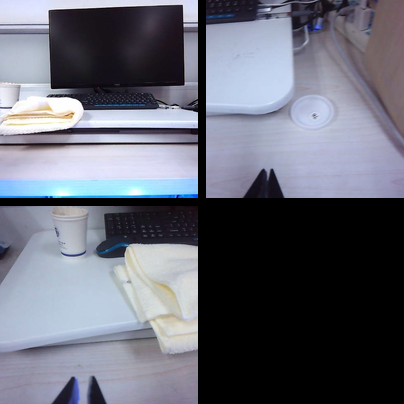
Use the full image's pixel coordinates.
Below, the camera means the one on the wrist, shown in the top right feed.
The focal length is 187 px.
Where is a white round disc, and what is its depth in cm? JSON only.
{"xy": [311, 112], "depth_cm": 30.4}
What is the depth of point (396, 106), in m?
0.261
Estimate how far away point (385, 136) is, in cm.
26.8
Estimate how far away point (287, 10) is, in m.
0.460
